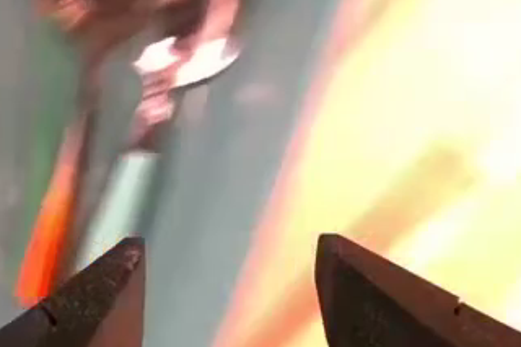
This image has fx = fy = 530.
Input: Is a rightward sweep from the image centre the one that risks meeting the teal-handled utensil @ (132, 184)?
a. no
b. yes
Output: a
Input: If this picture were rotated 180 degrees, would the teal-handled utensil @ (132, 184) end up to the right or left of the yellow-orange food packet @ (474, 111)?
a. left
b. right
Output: b
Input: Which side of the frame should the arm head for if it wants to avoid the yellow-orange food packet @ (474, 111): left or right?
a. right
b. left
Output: b
